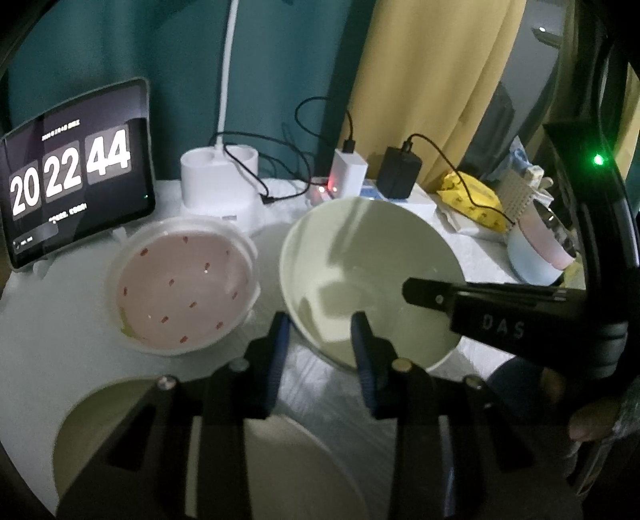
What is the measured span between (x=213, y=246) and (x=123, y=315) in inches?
3.81

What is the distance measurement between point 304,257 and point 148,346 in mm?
118

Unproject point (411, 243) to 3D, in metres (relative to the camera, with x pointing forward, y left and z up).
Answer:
(0.176, -0.070, 0.011)

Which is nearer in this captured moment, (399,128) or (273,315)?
(273,315)

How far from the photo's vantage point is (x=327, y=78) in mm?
262

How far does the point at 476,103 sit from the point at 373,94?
0.564 feet

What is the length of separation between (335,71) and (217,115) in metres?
0.164

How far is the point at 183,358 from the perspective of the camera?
6.21 inches

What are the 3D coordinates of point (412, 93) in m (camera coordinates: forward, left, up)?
(0.249, -0.123, 0.215)

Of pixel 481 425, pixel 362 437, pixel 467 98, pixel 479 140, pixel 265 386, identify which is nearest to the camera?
pixel 481 425

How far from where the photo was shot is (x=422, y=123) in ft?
0.951

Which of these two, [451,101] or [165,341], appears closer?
[165,341]

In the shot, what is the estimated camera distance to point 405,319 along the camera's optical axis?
0.172m

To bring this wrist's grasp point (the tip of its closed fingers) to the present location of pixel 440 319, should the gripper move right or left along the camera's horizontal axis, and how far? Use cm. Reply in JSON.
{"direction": "right", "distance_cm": 8.1}

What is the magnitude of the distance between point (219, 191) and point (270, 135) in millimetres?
105

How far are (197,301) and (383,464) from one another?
199 mm

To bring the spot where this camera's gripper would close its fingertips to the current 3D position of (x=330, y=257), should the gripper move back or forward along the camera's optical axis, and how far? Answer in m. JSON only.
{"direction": "forward", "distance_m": 0.058}

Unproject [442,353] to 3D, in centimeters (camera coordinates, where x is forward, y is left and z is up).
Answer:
(12.0, -7.1, -5.4)

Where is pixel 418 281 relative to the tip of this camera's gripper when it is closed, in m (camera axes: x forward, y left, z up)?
(0.022, -0.066, 0.019)

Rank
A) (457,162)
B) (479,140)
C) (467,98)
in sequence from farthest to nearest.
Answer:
(479,140), (457,162), (467,98)

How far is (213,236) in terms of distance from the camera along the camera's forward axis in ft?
0.633

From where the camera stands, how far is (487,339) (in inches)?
2.80

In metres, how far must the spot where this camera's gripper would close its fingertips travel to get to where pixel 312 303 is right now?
0.050

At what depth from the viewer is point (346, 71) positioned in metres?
0.263

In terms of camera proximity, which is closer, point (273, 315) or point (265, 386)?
point (265, 386)

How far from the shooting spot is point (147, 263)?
0.170 metres

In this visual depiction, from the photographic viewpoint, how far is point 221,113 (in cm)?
21.7
